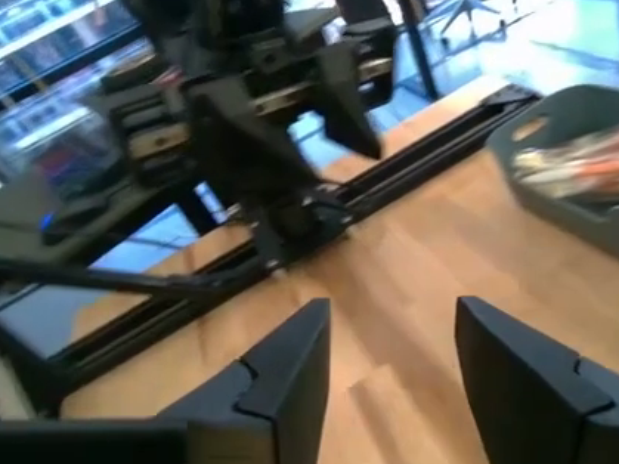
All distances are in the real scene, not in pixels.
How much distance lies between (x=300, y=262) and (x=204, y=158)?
357 mm

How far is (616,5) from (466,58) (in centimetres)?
89.3

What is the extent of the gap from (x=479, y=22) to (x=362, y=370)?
3.416 m

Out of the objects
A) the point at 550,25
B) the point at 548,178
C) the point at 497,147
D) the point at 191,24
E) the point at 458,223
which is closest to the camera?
the point at 191,24

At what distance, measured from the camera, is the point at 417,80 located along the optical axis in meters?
2.867

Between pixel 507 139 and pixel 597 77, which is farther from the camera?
pixel 597 77

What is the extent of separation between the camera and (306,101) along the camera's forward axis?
303 mm

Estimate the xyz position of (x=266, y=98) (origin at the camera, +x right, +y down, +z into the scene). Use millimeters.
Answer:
(-25, -79, 286)

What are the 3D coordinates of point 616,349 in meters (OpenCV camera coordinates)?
(0.242, 0.093, 0.352)

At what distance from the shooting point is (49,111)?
10.913ft

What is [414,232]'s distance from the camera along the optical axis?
564 millimetres

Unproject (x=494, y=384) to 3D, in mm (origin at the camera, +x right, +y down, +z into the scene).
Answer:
(32, 27, 80)

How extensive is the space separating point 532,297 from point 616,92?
240 mm

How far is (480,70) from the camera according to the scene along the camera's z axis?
2.701 m

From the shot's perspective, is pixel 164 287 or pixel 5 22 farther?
pixel 5 22

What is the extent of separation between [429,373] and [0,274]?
1.450ft

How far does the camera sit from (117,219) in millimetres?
821

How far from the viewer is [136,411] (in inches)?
21.15

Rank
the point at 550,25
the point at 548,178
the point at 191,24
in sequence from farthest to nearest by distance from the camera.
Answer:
1. the point at 550,25
2. the point at 548,178
3. the point at 191,24

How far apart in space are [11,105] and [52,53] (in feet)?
1.409

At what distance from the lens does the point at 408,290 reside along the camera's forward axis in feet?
1.630

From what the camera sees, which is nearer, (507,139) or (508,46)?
(507,139)

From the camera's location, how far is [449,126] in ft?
2.238
